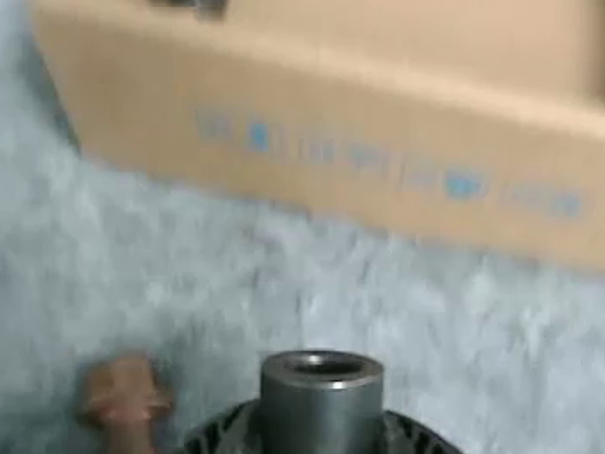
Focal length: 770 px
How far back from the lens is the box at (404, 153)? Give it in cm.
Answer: 16.3 cm
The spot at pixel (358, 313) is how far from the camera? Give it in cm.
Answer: 17.8 cm
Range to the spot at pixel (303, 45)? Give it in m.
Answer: 0.151 m
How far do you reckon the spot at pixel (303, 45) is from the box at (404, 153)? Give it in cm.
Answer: 3.1 cm
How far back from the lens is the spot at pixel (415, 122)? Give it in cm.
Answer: 15.5 cm
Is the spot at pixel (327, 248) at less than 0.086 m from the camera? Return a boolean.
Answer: false
